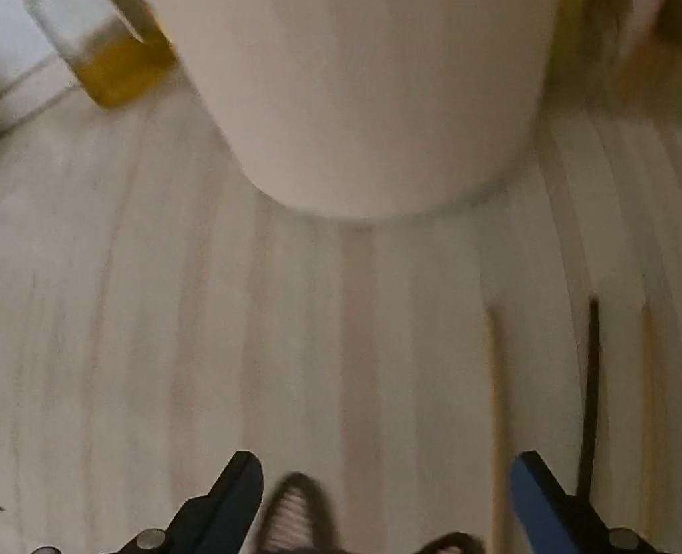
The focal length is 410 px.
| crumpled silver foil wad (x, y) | no crumpled silver foil wad in this image |
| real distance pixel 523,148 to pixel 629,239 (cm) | 7 |
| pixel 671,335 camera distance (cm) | 14 |
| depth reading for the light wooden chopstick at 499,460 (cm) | 14 |
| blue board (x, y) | not in view |
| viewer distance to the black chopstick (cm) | 14 |
